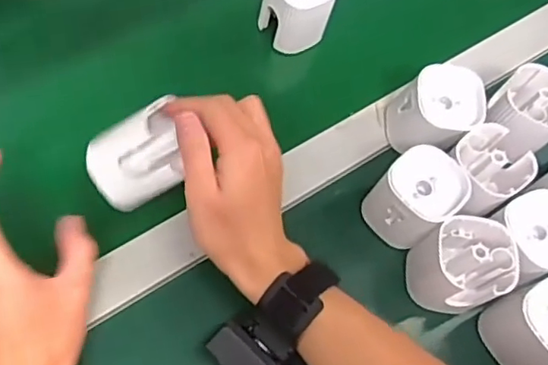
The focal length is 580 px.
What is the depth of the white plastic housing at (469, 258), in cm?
42.3
